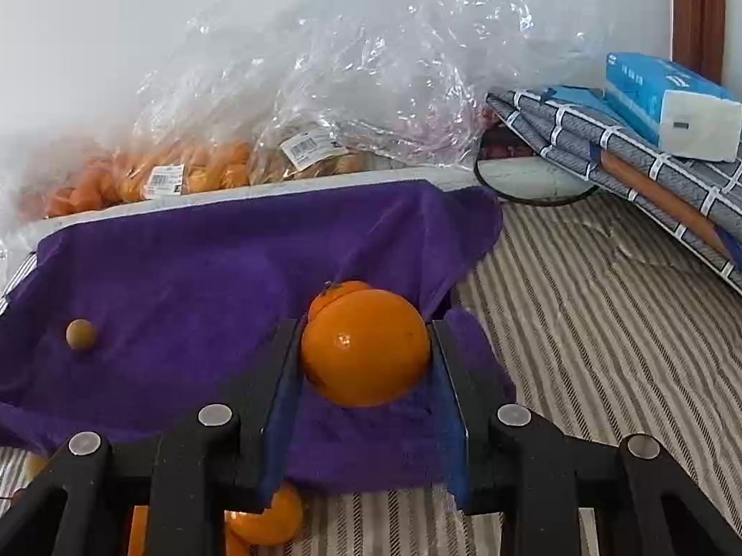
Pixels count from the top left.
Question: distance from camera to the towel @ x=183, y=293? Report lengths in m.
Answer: around 0.296 m

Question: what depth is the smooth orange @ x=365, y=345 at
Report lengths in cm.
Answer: around 10.1 cm

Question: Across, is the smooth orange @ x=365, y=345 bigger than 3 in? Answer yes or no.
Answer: no

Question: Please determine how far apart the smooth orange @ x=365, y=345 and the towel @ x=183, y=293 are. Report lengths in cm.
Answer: around 23.6 cm

